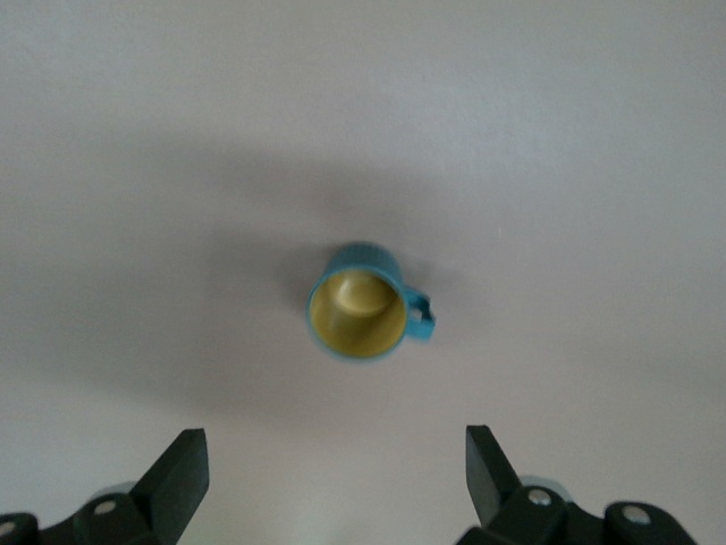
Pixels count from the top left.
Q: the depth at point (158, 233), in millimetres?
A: Approx. 435 mm.
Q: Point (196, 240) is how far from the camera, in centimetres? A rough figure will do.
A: Approx. 43 cm.
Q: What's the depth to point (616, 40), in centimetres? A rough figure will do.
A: Approx. 36 cm.
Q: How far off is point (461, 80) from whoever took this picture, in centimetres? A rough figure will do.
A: Approx. 38 cm.
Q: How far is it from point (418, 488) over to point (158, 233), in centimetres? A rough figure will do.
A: Approx. 40 cm.
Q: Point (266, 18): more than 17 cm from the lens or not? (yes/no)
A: Yes.
